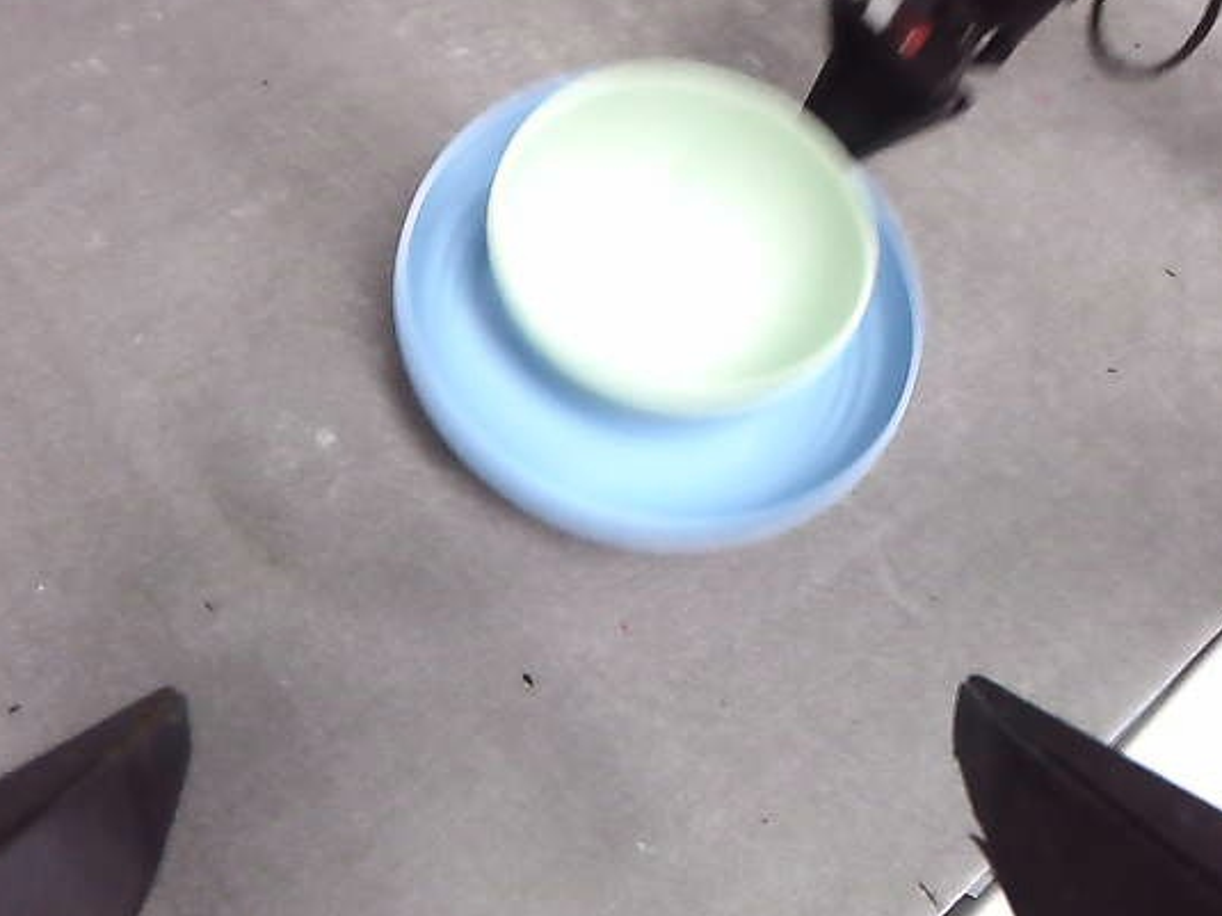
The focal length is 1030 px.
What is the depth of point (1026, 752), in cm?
10.1
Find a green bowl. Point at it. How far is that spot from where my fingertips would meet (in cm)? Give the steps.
Where the fingertips would meet: pixel (585, 711), depth: about 12.3 cm
Green bowl: pixel (684, 243), depth: about 42.1 cm
Forward = object depth - fingertip depth = 42.1 - 12.3 = 29.8 cm
Right of the fingertips: about 4.3 cm
Down from the fingertips: about -11.9 cm
Total distance = sqrt(forward^2 + right^2 + down^2) = sqrt(29.8^2 + 4.3^2 + (-11.9)^2) = 32.4 cm
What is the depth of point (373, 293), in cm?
48.0
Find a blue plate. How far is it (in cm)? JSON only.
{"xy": [629, 478], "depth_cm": 39.9}
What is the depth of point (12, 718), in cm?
36.8
